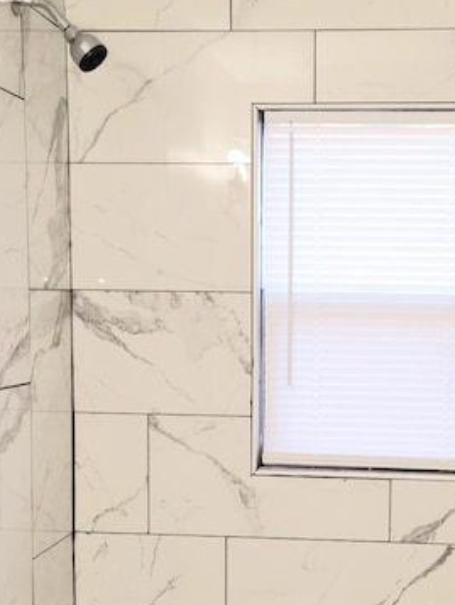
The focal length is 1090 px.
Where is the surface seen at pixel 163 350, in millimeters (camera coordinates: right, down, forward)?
(-159, 123, 2753)

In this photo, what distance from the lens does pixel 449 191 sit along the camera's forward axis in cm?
266

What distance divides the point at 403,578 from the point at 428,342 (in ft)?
1.95

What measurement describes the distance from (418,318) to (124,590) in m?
1.03

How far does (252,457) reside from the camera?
2.71 m

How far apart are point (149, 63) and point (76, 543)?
1215 mm

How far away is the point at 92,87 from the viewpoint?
9.15 ft

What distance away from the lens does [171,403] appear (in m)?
2.75

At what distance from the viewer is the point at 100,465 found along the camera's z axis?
279cm

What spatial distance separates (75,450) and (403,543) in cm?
87

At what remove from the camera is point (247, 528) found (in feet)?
8.89

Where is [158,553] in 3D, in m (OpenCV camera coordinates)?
(-0.18, 0.64, 2.76)

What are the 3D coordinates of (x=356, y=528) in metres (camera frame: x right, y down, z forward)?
(0.32, 0.56, 2.65)

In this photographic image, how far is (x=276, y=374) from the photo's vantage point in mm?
2756

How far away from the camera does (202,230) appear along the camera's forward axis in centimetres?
273

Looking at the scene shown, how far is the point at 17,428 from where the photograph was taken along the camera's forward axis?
2420mm

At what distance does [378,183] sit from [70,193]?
76 centimetres

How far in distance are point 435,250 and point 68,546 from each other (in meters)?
1.19
